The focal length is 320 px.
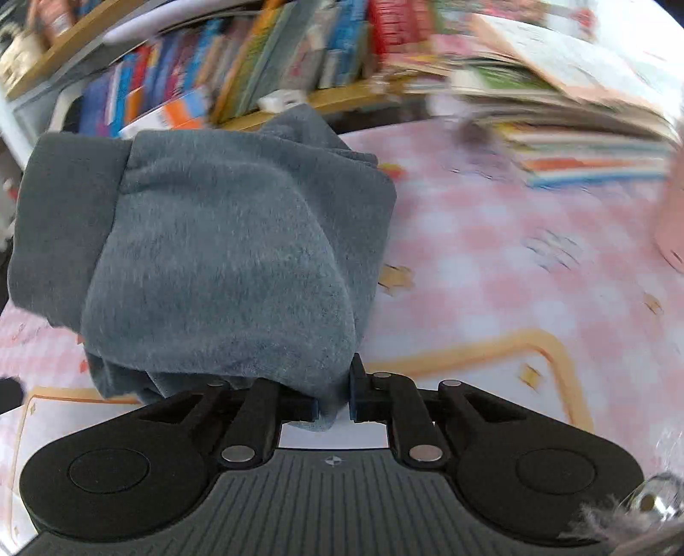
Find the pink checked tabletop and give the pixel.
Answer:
(492, 265)

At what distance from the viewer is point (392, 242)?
0.810 ft

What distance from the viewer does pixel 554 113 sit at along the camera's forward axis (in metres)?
0.195

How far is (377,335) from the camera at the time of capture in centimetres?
19.7

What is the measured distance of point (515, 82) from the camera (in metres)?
0.211

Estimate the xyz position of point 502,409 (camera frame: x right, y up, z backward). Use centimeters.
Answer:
(4.5, -3.2, -7.0)

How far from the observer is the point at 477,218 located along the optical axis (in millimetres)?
243

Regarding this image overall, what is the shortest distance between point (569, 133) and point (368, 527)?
1.059 ft

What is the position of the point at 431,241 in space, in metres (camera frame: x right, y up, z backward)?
(0.078, 0.034, -0.237)

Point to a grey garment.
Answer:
(222, 257)

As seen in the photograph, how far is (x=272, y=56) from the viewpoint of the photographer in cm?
37.0

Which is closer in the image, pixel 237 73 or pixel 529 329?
pixel 529 329

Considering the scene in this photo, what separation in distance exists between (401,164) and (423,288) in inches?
6.77

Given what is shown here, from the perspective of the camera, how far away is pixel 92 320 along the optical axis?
0.357ft

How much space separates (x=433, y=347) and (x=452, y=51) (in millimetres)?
315

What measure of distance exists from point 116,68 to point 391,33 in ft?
1.436

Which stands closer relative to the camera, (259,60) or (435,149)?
(435,149)

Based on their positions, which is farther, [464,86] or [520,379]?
[464,86]

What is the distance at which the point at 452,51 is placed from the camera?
0.267 meters
